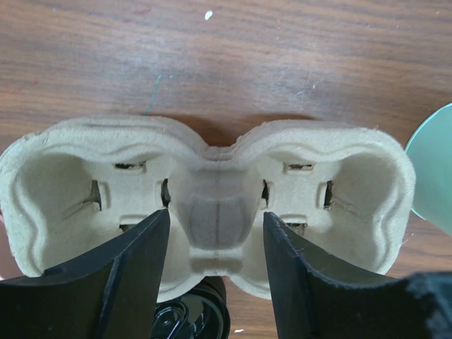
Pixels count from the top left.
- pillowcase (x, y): Pillowcase not found
- end effector to the cardboard cup carrier at column 212, row 177 axial: 0.012 meters
